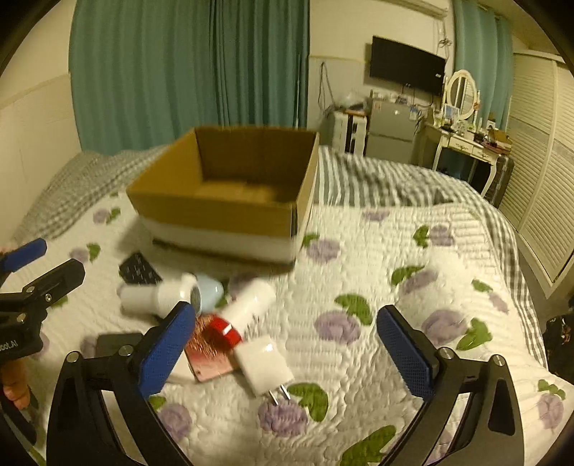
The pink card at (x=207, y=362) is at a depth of 18.7 centimetres.
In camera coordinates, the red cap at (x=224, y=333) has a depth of 18.3 centimetres.
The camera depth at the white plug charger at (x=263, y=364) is 18.2 centimetres.
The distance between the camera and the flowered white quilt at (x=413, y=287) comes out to 22.6 centimetres.
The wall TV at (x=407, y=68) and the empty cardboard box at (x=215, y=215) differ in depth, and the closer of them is the empty cardboard box.
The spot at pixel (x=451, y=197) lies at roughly 31.7 centimetres from the camera.
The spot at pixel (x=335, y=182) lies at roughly 42.0 centimetres from the camera.
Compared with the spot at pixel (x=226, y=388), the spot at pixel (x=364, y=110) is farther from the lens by 129.4 centimetres.
